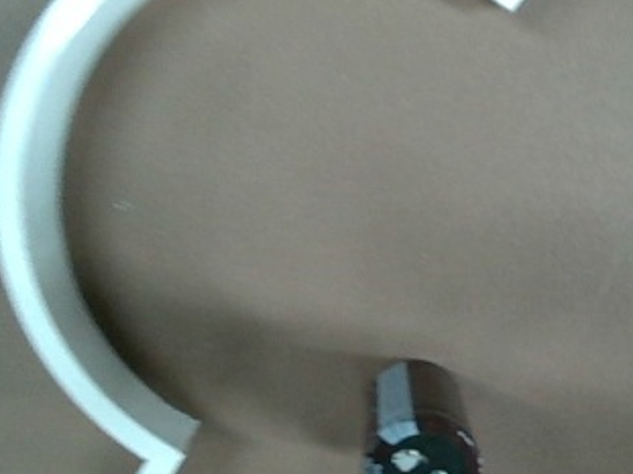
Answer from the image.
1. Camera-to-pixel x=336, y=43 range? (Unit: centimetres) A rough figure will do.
22
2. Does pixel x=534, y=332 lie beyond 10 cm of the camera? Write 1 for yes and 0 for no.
1
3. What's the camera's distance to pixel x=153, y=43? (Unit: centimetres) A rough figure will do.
23
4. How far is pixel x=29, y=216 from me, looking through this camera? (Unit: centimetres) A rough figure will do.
22
